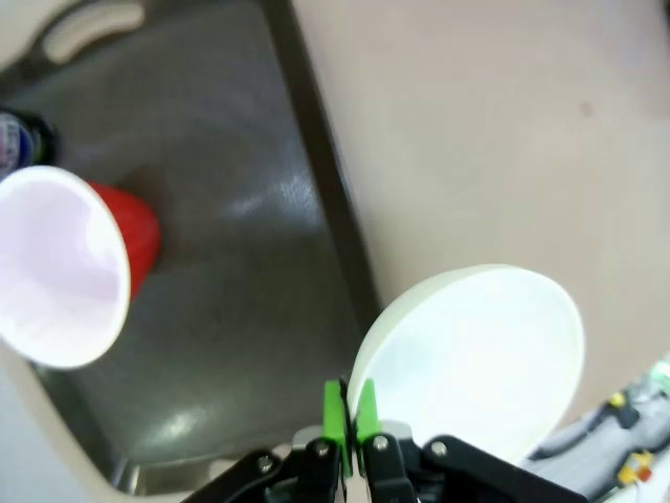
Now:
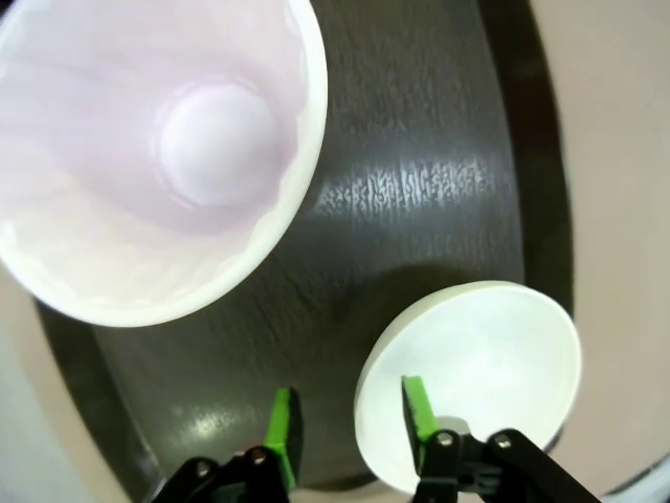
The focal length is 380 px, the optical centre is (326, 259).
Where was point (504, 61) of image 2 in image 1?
[302, 119]
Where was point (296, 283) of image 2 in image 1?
[166, 308]
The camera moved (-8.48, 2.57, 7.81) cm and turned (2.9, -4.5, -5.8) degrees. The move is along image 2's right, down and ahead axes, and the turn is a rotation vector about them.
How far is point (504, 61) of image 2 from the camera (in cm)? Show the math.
Match in image 1: (302, 119)
Lens distortion: too large to triangulate
Estimated depth ≈ 17.3 cm
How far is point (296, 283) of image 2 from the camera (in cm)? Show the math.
Match in image 1: (166, 308)
Lens distortion: too large to triangulate
Estimated depth ≈ 18.6 cm
